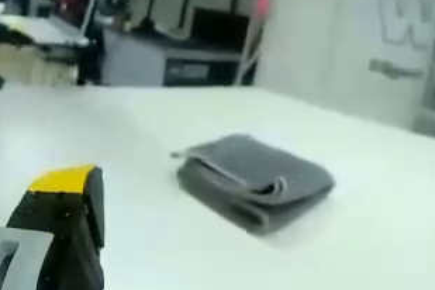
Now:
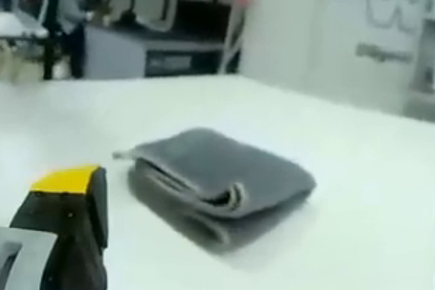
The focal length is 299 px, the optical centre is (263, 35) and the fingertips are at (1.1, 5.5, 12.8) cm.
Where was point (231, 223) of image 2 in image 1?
[271, 209]
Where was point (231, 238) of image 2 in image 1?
[271, 222]
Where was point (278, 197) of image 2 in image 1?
[307, 191]
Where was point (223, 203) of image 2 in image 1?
[266, 193]
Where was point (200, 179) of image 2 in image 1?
[244, 174]
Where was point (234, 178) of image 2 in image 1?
[274, 173]
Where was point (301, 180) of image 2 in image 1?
[325, 179]
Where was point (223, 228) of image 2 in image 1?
[265, 214]
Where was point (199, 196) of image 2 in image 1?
[244, 188]
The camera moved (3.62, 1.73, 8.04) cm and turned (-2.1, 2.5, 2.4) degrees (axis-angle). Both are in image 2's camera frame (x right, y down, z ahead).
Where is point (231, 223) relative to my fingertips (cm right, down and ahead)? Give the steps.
Same point in image 1: (271, 209)
Lens distortion: too large to triangulate
Depth ≈ 26.1 cm
Right of the camera ≈ -3.3 cm
Down from the camera ≈ 19.2 cm
From the fingertips = (right, down, depth) - fingertips = (-3.3, 19.2, 26.1) - (1.1, 5.5, 12.8) = (-4.4, 13.7, 13.3) cm
Is that point where the fingertips would close? no
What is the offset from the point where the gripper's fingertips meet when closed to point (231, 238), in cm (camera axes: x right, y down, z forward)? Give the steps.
Same point in image 1: (271, 222)
Lens distortion: too large to triangulate
Depth ≈ 27.2 cm
Right of the camera ≈ -3.5 cm
Down from the camera ≈ 22.3 cm
From the fingertips = (right, down, depth) - fingertips = (-3.5, 22.3, 27.2) - (1.1, 5.5, 12.8) = (-4.6, 16.8, 14.4) cm
Is that point where the fingertips would close? no
